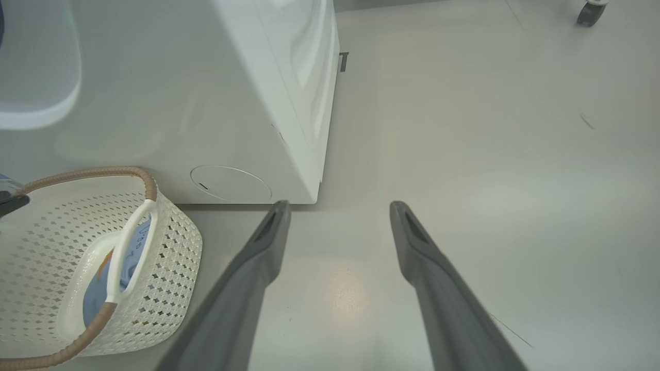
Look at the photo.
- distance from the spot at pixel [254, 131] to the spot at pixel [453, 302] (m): 0.241
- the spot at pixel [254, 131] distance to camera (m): 0.256
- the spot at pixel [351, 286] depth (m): 0.342
